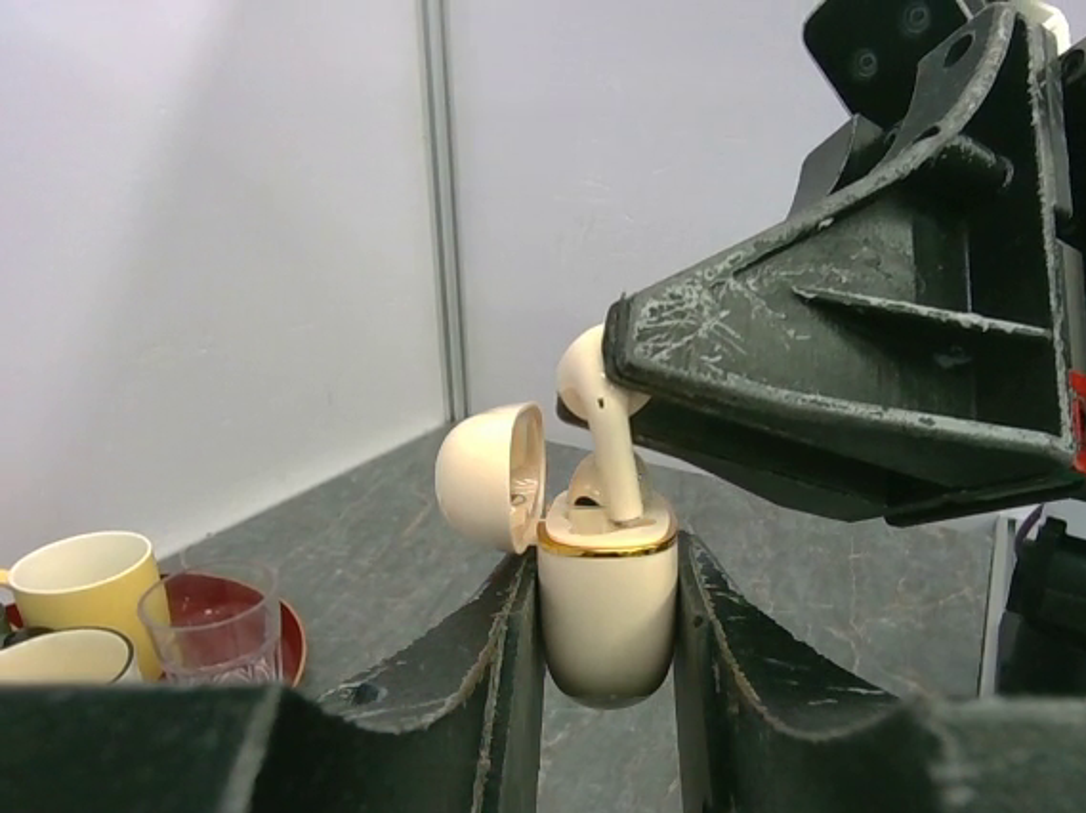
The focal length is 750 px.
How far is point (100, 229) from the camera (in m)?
0.632
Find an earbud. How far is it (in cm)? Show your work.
Position in the image: (600, 401)
Edge pixels: (579, 337), (640, 492)
Size in the image = √((640 - 579)² + (492 - 337)²) = 167 px
True size ≈ 2.6 cm
Distance = focal length · true size / size in the image = 750 · 2.6 / 167 = 11.7 cm
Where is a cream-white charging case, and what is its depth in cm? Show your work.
Position in the image: (607, 577)
Edge pixels: (490, 411), (665, 673)
Size in the image = √((665 - 490)² + (673 - 411)²) = 315 px
True size ≈ 4.9 cm
Distance = focal length · true size / size in the image = 750 · 4.9 / 315 = 11.7 cm
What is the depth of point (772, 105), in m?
0.770
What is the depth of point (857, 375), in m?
0.130
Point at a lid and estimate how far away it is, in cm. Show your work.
Position in the image: (493, 457)
Edge pixels: (490, 411), (490, 546)
Size in the image = 546 - 411 = 135 px
True size ≈ 2.2 cm
Distance = focal length · true size / size in the image = 750 · 2.2 / 135 = 12.2 cm
